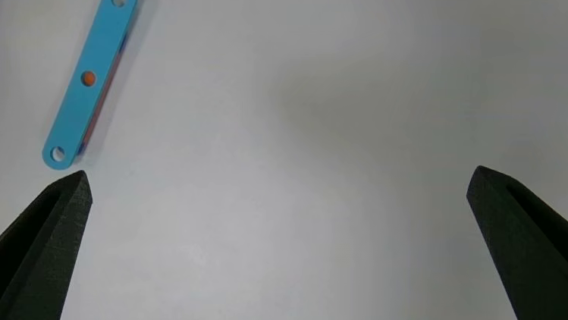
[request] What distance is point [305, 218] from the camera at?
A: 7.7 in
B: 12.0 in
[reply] B
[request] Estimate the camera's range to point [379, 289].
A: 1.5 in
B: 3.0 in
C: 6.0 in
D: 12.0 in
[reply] D
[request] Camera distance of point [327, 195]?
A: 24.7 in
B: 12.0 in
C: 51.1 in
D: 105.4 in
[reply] B
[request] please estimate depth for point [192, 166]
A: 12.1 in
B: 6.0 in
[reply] A
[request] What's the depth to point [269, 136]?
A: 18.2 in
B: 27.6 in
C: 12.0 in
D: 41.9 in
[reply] C
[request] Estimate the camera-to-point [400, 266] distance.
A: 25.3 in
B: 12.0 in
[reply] B
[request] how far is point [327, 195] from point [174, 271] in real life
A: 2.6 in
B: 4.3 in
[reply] B
